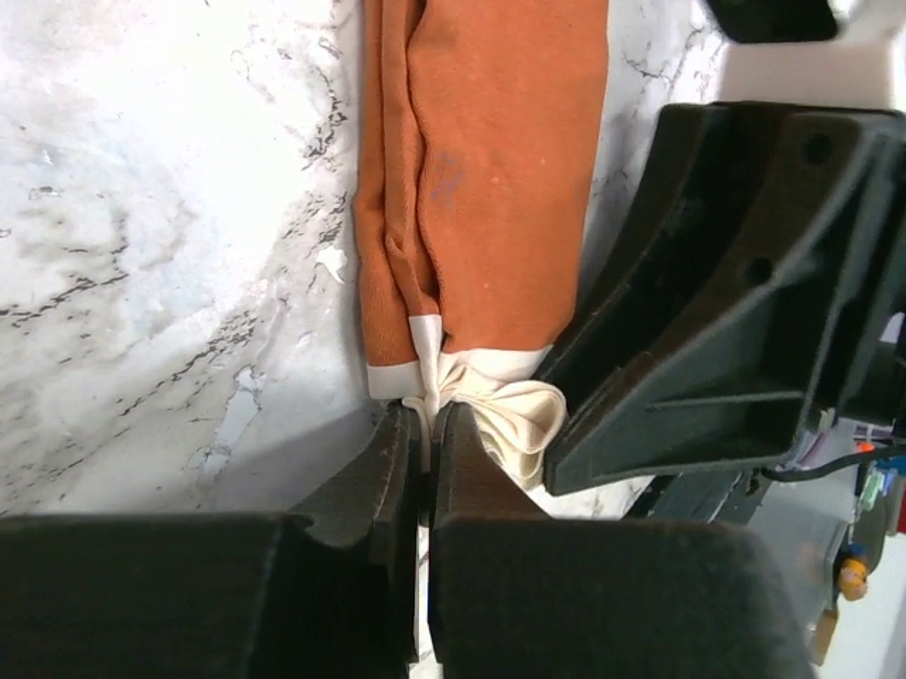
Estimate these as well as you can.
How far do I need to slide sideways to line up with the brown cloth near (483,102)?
right by 1.3 centimeters
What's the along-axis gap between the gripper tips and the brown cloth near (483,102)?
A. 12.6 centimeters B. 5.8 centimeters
B. 5.8 centimeters
